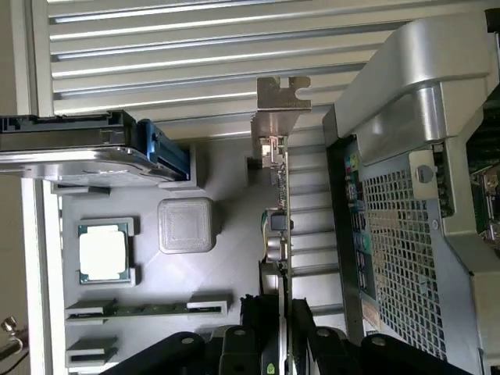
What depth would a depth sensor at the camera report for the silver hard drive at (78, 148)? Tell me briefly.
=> About 6 in from the camera.
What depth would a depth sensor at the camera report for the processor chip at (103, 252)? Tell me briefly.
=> About 11 in from the camera.
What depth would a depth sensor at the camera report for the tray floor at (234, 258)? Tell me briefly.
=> About 12 in from the camera.
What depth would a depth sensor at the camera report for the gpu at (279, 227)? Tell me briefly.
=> About 6 in from the camera.
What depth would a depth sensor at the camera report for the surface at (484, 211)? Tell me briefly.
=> About 11 in from the camera.
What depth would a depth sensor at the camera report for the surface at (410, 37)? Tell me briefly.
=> About 6 in from the camera.
